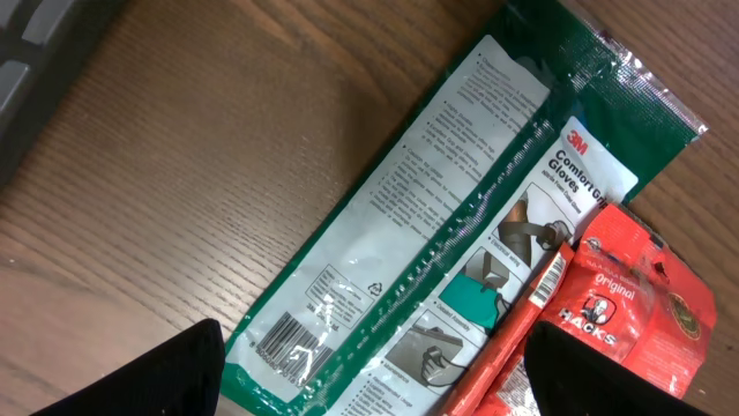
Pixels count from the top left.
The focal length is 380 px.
Query: Determine the left-right offset of the packet @ x=547, y=128 from the fingertips.
Result: 101 millimetres right
Query: If the gripper moves 90 millimetres in the direction it points, is it still short of the packet @ x=547, y=128, or not?
Result: yes
Query: wrist view, how much up or down to line the jaws with the packet @ x=547, y=128?
Result: 19 millimetres up
